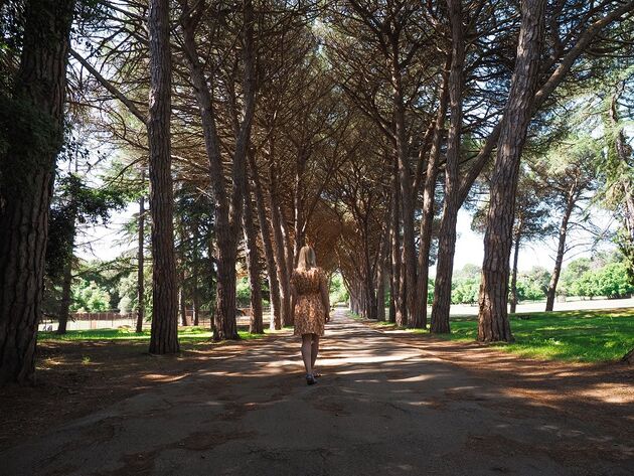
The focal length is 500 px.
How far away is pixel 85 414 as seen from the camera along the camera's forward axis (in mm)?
4820

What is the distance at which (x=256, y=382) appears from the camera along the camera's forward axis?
6406mm

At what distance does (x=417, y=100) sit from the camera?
2081cm

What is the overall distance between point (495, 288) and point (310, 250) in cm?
519

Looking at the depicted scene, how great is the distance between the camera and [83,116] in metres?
12.7

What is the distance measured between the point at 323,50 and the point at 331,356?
15.5 m

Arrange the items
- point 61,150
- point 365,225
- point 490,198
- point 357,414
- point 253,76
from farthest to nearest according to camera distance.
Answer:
point 365,225 → point 253,76 → point 490,198 → point 61,150 → point 357,414

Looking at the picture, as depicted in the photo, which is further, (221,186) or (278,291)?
(278,291)

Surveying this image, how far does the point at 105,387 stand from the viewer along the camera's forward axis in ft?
21.2

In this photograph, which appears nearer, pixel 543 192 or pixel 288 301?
pixel 288 301

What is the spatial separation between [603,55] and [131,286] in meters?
42.2

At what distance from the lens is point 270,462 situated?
10.2ft

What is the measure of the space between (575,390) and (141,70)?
52.3 feet

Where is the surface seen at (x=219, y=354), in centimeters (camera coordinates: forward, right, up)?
(1041, -203, -245)

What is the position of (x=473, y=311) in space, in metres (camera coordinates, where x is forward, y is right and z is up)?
(65.25, 20.55, -9.65)

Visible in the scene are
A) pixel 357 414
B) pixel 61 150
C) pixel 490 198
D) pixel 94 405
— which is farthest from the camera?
pixel 490 198

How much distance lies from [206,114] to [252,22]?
331 cm

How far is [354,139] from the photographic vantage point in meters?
26.9

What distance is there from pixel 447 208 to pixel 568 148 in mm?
9125

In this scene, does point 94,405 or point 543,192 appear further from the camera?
point 543,192

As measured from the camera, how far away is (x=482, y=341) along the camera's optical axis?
35.2 ft

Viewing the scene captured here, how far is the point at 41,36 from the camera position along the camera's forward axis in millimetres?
5699

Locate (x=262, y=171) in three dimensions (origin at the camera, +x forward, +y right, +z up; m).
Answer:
(26.53, -2.93, 3.55)
